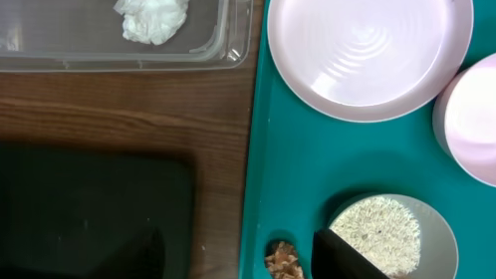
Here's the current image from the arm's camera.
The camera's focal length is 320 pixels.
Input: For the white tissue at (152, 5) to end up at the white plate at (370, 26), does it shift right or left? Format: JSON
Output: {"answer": "right"}
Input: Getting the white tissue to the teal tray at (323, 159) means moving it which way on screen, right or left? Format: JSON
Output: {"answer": "right"}
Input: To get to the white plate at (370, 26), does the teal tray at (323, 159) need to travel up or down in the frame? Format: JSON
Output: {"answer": "up"}
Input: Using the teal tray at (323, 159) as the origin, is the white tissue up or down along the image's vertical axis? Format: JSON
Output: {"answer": "up"}
